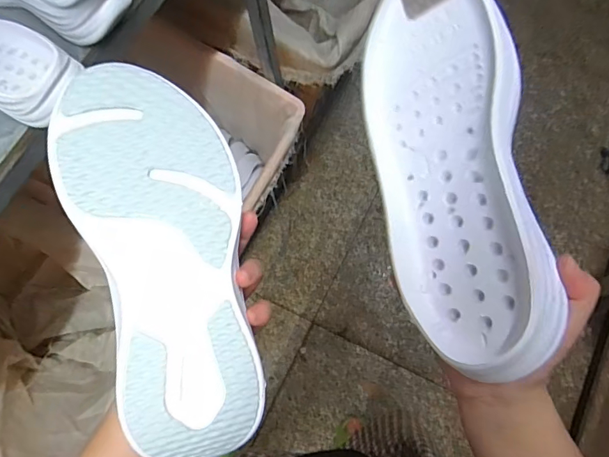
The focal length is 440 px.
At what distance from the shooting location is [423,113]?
0.313 m

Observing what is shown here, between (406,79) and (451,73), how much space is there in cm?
3.2

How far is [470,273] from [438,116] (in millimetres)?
113

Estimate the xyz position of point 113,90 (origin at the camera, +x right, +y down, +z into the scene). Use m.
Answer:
(-0.123, -0.089, 0.294)

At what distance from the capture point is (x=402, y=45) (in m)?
0.321

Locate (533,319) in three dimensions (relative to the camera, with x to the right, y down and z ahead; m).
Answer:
(0.122, 0.048, 0.228)

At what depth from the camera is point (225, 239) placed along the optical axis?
0.945 ft

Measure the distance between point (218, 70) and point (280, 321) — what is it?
721mm

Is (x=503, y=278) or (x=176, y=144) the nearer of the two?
(x=503, y=278)

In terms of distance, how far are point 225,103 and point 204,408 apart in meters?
0.958

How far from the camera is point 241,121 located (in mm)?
1145

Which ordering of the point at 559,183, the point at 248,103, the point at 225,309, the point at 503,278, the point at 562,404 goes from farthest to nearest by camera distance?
the point at 559,183 > the point at 562,404 > the point at 248,103 > the point at 225,309 > the point at 503,278

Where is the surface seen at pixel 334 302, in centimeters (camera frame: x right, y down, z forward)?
(9.4, 23.0, 135.1)

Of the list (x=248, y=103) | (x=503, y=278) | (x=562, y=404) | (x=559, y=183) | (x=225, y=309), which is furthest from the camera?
(x=559, y=183)

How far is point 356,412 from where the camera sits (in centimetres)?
125.7

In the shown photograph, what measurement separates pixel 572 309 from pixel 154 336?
25.0cm

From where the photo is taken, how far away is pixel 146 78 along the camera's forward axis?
0.305 meters

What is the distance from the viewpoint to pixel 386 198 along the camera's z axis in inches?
11.62

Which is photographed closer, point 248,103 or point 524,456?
point 524,456

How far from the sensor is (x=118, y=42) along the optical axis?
1.833 feet

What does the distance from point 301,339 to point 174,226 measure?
3.575ft

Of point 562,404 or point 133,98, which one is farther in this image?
point 562,404

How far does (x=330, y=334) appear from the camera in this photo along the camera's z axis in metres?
1.321
